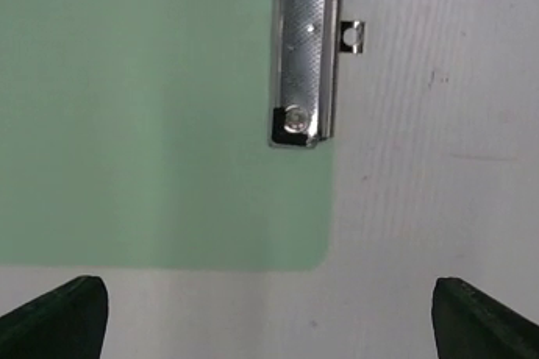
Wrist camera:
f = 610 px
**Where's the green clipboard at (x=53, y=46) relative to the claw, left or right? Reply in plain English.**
The green clipboard at (x=53, y=46) lies to the gripper's left.

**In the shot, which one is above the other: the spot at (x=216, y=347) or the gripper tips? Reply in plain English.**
In the shot, the gripper tips are above the spot at (x=216, y=347).

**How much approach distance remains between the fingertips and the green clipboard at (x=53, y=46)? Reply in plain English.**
Counting only the direction the gripper points, the green clipboard at (x=53, y=46) is ahead of the jaw tips by 13.7 centimeters.

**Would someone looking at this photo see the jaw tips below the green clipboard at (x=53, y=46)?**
Yes.

